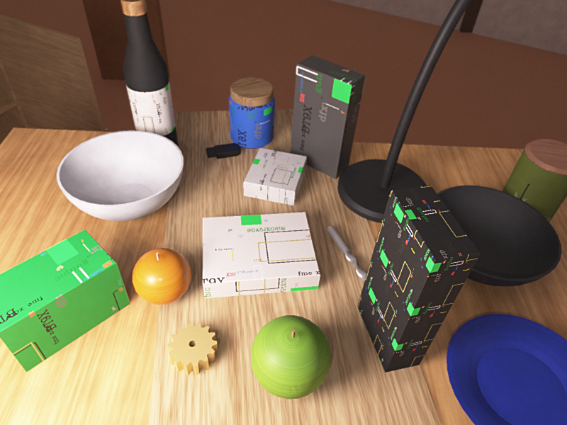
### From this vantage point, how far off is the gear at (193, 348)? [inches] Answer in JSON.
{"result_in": 17.8}

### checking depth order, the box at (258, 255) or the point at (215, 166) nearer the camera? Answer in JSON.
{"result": "box at (258, 255)"}

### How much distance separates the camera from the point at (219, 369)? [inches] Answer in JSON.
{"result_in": 18.1}

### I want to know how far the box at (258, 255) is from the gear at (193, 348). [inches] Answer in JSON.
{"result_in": 5.2}

